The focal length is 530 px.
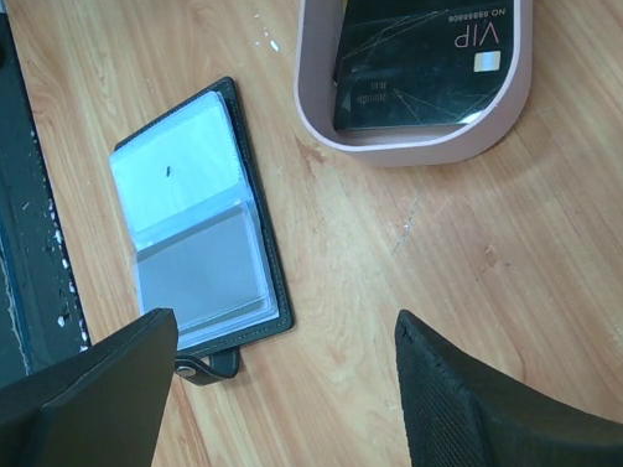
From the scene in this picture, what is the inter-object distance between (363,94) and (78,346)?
0.858 ft

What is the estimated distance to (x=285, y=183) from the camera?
0.993 feet

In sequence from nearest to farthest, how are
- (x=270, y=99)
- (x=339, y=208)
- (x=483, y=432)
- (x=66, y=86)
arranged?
(x=483, y=432) < (x=339, y=208) < (x=270, y=99) < (x=66, y=86)

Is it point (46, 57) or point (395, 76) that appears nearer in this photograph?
point (395, 76)

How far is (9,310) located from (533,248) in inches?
14.93

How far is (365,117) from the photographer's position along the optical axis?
26.7 centimetres

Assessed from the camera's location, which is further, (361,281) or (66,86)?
(66,86)

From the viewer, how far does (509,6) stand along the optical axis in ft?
0.784

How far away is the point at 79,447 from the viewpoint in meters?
0.086

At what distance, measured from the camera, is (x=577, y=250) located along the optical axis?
0.226 meters

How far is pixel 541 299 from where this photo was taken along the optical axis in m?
0.230

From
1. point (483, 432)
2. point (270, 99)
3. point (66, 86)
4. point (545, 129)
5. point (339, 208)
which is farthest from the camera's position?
point (66, 86)

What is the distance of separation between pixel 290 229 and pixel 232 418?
0.367 ft

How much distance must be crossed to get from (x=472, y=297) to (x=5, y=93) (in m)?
0.424

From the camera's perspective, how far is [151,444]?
4.93 inches

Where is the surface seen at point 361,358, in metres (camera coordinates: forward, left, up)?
(0.266, -0.025, -0.063)

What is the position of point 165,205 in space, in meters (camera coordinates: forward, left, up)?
(0.328, 0.090, 0.017)

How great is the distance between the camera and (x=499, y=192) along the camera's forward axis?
245 mm

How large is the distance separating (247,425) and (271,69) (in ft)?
0.675

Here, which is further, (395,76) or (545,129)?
(395,76)

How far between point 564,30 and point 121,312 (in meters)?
0.301

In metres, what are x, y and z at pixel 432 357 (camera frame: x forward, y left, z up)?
(0.105, -0.024, -0.024)

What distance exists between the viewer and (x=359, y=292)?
0.891ft
